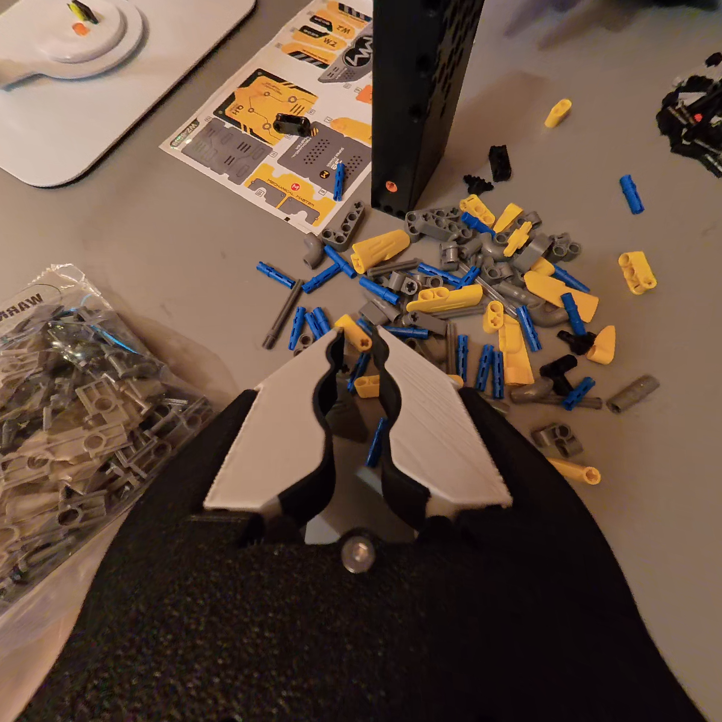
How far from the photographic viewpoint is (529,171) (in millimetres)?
186

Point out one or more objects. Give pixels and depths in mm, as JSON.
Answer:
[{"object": "short yellow connector", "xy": [354, 332], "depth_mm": 154}, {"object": "sticker sheet", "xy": [273, 148], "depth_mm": 198}, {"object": "black box", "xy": [414, 105], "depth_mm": 122}]

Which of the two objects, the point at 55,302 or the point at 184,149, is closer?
the point at 55,302

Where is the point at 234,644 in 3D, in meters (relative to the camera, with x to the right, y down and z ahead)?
(-0.018, 0.039, 0.042)

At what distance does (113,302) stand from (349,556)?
0.20 m

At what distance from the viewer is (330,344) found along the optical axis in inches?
4.65

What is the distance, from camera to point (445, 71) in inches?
4.71

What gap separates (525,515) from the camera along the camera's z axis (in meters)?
0.06

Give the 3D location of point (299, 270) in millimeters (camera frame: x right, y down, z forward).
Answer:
(-35, -52, 174)

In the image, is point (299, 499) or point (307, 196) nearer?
point (299, 499)

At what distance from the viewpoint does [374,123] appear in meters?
0.13

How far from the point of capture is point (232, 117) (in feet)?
0.68

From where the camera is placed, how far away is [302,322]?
0.531ft

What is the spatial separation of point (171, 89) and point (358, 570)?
12.27 inches

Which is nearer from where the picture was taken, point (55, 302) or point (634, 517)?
point (634, 517)

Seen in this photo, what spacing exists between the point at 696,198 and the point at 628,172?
40 millimetres

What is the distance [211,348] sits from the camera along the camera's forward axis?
0.16 meters
